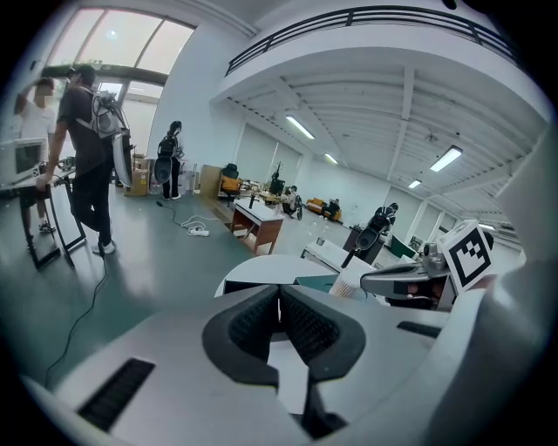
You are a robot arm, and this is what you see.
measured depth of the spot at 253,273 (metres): 0.41
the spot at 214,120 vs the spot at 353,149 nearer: spot at 214,120
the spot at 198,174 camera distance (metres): 3.32
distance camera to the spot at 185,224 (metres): 1.71
